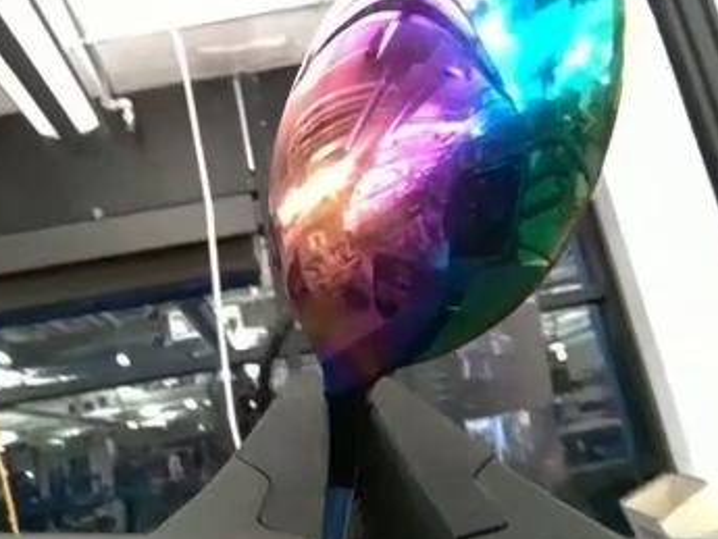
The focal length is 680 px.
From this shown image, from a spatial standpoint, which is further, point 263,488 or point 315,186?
point 315,186

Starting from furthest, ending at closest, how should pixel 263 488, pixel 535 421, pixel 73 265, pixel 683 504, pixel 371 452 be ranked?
pixel 73 265
pixel 683 504
pixel 535 421
pixel 371 452
pixel 263 488

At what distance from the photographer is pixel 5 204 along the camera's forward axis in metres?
2.848

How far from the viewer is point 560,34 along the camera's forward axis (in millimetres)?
83

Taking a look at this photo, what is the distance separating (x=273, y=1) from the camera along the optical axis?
2619 millimetres

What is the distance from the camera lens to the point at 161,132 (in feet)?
9.802

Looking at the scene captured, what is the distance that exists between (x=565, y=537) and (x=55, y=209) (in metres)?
3.158

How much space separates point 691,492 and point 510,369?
81.30 inches

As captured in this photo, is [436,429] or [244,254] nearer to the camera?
[436,429]

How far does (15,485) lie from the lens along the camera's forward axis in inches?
119.29

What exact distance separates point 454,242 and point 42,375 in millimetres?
3390

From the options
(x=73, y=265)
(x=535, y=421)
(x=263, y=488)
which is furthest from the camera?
(x=73, y=265)

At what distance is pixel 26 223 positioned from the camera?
112.51 inches

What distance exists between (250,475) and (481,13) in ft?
0.197

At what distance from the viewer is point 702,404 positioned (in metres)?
3.098

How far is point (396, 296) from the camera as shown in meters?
0.090

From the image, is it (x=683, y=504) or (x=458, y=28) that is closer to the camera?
(x=458, y=28)

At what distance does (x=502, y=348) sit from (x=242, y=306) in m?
2.163

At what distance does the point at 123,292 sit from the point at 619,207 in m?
2.464

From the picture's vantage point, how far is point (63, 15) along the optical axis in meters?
2.286

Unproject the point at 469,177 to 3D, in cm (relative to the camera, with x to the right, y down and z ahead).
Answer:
(1.3, -1.1, 8.5)

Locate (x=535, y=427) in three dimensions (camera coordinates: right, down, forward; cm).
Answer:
(29.5, 26.8, 118.0)

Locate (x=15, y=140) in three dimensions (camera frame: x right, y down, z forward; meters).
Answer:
(-1.551, -0.586, 2.880)
